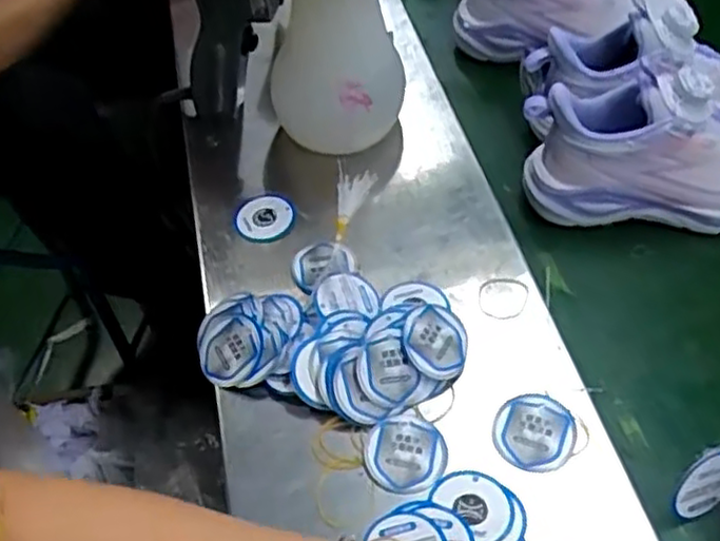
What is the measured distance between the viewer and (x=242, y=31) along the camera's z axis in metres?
0.548

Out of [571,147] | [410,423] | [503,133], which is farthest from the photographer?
[503,133]

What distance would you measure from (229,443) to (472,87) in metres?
0.419

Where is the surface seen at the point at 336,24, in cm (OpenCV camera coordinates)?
(-1.8, -18.1, 54.7)

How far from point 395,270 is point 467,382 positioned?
0.105 meters

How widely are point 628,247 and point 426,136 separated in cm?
18.0

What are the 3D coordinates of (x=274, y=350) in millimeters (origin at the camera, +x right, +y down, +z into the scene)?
(-57, 53, 479)

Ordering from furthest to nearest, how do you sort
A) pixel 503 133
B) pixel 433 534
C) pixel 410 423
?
pixel 503 133
pixel 410 423
pixel 433 534

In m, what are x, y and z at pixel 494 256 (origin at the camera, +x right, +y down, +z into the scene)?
(0.096, -0.009, 0.536)

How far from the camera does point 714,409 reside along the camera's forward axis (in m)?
0.486

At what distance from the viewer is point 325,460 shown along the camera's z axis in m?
0.449

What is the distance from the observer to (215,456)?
27.95 inches

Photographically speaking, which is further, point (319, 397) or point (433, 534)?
point (319, 397)

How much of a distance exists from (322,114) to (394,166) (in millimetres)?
74

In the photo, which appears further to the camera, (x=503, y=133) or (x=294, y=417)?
(x=503, y=133)

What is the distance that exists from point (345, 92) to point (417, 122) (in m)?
0.081

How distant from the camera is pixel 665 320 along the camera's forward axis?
1.742 ft

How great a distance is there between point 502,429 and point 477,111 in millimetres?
347

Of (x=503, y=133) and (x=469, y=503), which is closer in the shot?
(x=469, y=503)

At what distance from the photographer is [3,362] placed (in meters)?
0.821

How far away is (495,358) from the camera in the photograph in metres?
0.491

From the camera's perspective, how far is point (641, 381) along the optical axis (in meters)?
0.504

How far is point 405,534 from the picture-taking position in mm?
416
